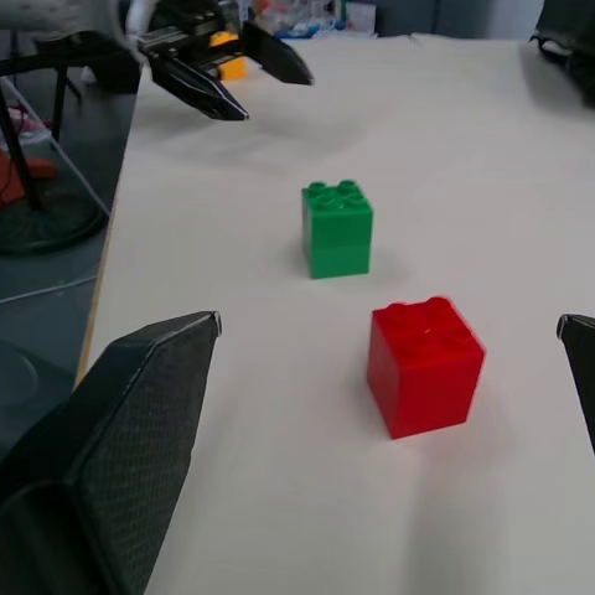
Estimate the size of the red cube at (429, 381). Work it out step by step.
Actual span ~ 4.6 cm
Edges: (412, 305), (440, 427)
Apparent span = sqrt((440 - 412)**2 + (427 - 305)**2) = 125 px
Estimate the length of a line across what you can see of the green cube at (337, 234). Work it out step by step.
Actual span ~ 4.7 cm
Edges: (337, 185), (337, 275)
Apparent span = 275 - 185 = 90 px
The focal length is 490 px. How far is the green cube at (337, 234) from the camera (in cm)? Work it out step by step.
Distance from the camera = focal length * actual span / apparent span = 490 * 4.7 / 90 = 25.6 cm
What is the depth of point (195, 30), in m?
0.340
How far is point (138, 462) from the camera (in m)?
0.065
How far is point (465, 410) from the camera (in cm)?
18.0
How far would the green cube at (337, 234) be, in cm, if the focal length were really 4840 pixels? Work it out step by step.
Distance from the camera = focal length * actual span / apparent span = 4840 * 4.7 / 90 = 252.8 cm
